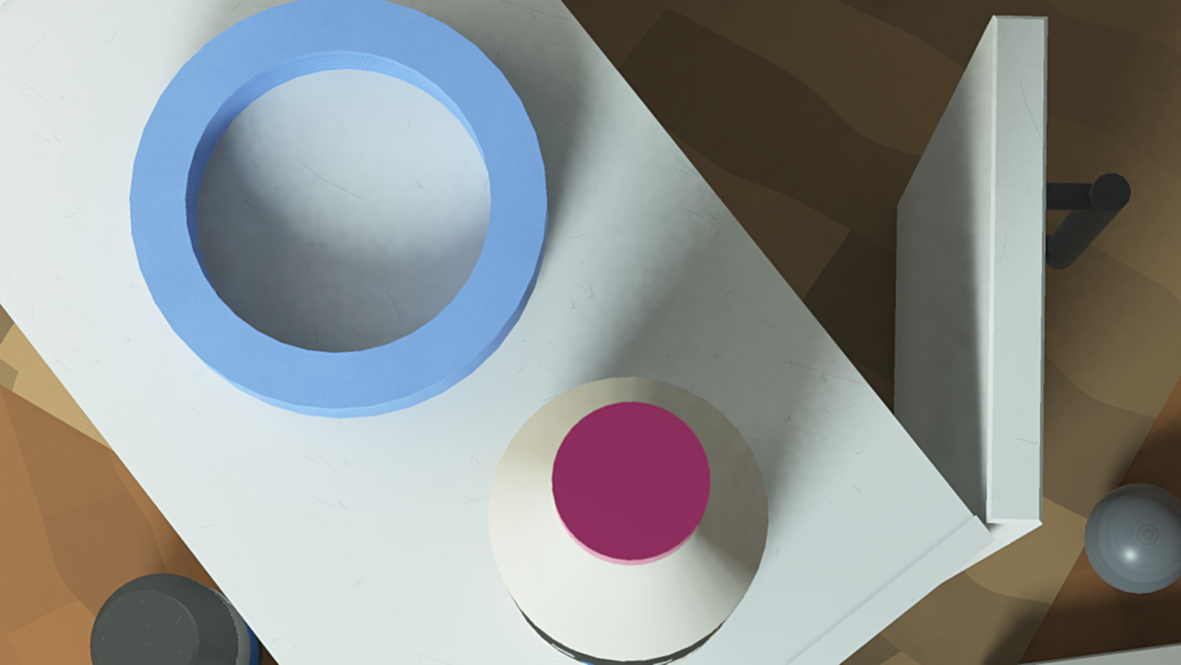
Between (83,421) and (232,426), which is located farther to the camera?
(83,421)

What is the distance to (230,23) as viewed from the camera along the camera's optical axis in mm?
922

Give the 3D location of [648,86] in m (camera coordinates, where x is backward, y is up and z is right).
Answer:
(-1.237, 0.085, 0.020)

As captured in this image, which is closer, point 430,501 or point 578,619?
point 578,619

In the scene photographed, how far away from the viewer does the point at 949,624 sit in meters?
1.214

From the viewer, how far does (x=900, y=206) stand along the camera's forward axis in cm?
121.6

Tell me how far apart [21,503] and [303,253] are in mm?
339

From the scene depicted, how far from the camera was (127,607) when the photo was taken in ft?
3.543

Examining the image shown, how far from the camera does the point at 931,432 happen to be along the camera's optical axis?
42.22 inches

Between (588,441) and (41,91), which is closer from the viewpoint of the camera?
(588,441)

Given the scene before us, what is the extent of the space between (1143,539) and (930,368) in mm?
139

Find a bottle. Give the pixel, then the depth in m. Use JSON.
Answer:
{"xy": [627, 522], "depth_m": 0.674}

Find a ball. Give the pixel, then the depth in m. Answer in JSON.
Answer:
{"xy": [1136, 538], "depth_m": 1.181}

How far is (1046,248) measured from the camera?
111.7cm

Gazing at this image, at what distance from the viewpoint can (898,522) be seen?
35.64 inches

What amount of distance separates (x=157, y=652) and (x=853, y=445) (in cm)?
26.9

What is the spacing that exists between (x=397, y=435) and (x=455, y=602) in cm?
4.5

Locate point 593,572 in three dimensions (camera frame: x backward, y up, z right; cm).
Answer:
(-72.6, -4.8, 0.1)

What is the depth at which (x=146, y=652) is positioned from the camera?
107.8 centimetres
